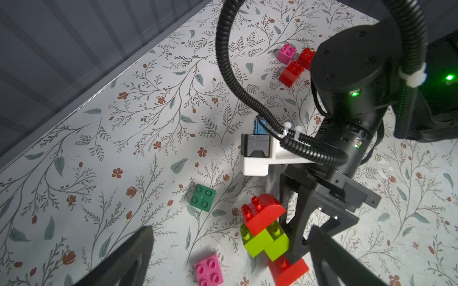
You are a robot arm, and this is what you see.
**The dark green brick near (203,197) is how far from the camera? A rough figure will do.**
~243 millimeters.

**How wide does the hand have to open to take the dark green brick near (203,197)? A rough figure will do.**
~32 millimeters.

**Determine the distance from the red arched brick near (265,215) to the pink brick near (209,271). A rough figure will do.**
~109 millimeters.

